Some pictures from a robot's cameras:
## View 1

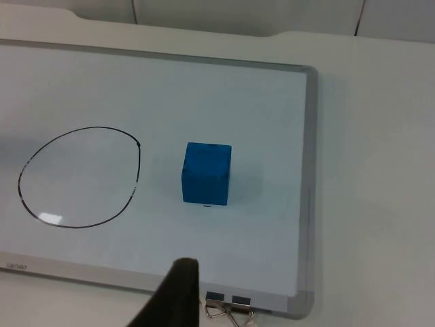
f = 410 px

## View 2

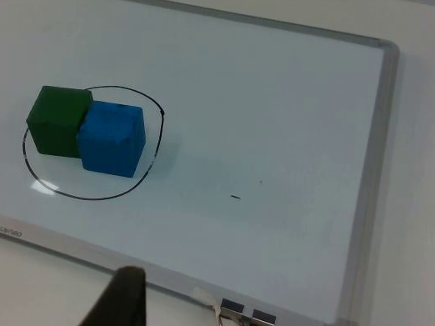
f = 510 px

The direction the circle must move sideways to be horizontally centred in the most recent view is right.
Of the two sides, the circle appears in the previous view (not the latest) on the left.
